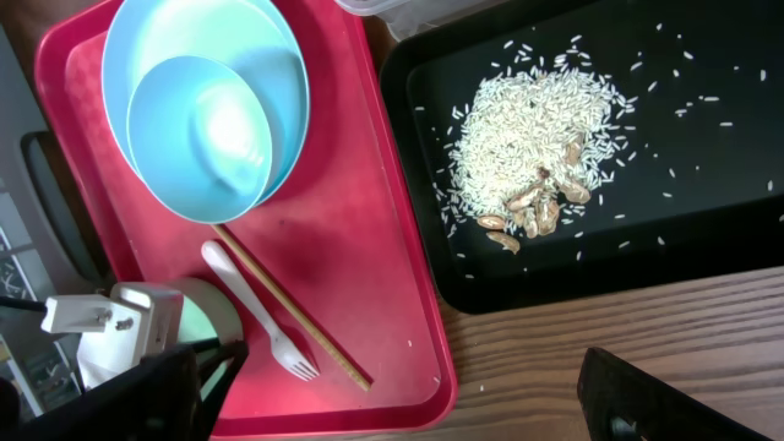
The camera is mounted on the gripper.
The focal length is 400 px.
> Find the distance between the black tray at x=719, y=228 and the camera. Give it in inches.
10.2 in
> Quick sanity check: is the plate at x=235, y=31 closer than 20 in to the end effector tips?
yes
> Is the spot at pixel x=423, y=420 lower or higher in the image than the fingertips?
lower
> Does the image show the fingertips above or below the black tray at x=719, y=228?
below
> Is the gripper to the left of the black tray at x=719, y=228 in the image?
yes
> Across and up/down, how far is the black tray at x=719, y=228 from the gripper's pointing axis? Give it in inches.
right 8.6 in, then down 1.6 in
